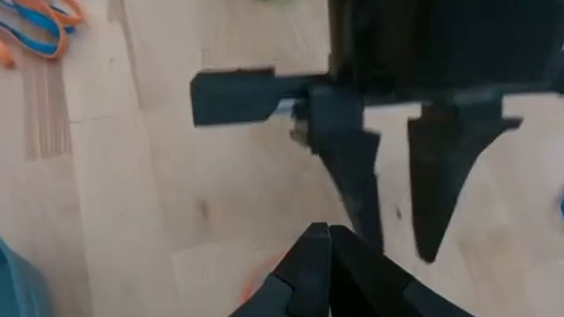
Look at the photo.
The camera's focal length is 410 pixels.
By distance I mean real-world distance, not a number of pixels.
Please determine how far apart the spot at (358, 286) and the spot at (91, 102) are. Answer: ~25.5 cm
is the camera less than 10 cm away from the spot at (115, 118)
(yes/no) Answer: No.
What's the depth of the spot at (251, 66) in this frame? Answer: It's about 30.3 cm away.
Where along the depth axis is the spot at (30, 193), counting from the camera? Answer: 25.0 cm, roughly.
